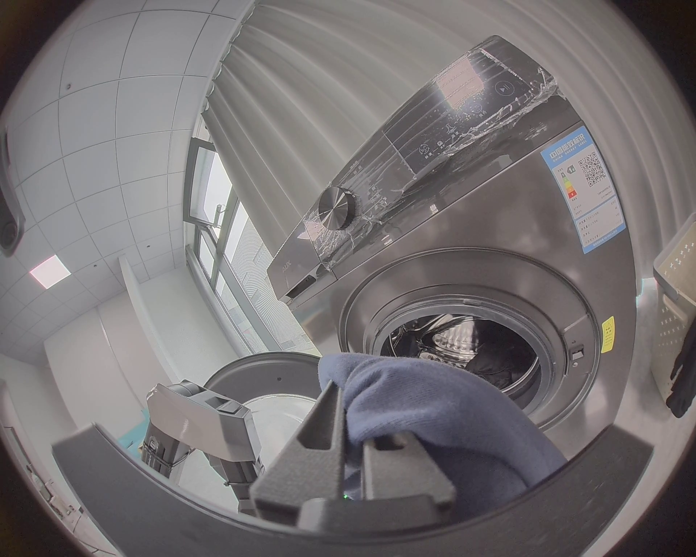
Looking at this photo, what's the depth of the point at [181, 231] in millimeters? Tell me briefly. 2464 millimeters, roughly.
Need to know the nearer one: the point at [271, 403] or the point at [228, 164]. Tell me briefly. the point at [271, 403]
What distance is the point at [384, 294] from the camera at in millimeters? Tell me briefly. 282 millimeters or so.
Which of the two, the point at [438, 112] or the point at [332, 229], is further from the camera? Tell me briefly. It would be the point at [332, 229].
